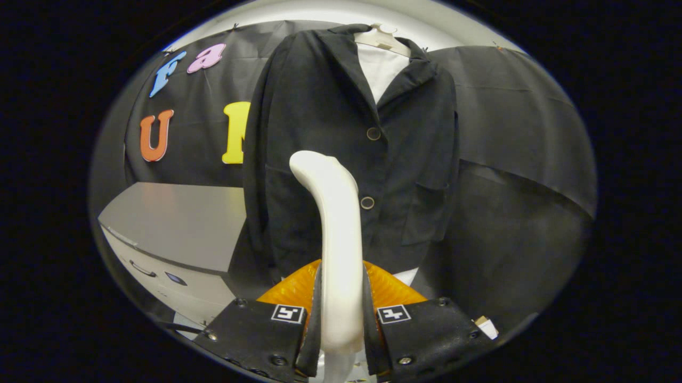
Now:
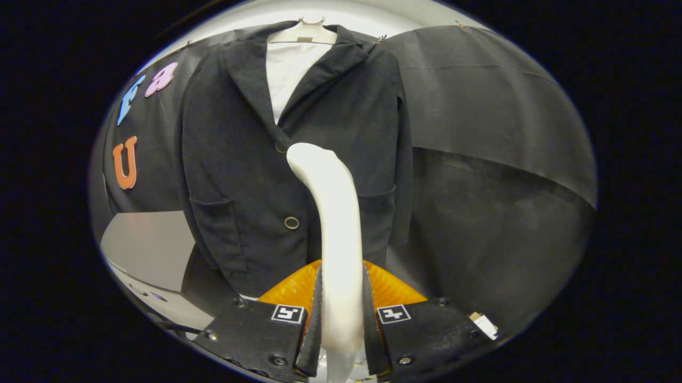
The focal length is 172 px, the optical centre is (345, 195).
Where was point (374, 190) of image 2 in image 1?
[434, 184]
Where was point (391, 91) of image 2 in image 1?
[450, 105]
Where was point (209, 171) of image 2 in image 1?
[298, 142]
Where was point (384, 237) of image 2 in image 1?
[432, 229]
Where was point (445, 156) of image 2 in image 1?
[477, 167]
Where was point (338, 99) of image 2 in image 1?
[416, 105]
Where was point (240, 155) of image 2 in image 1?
[334, 134]
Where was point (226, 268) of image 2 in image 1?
[282, 247]
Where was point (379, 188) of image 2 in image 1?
[437, 183]
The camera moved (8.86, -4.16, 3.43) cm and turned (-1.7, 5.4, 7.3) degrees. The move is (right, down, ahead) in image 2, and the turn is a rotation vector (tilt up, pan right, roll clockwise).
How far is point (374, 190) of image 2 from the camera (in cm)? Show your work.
Match in image 1: (434, 184)
Lens distortion: too large to triangulate
Estimated depth ≈ 27.4 cm
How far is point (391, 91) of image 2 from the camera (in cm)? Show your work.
Match in image 1: (450, 105)
Lens distortion: too large to triangulate
Estimated depth ≈ 24.2 cm
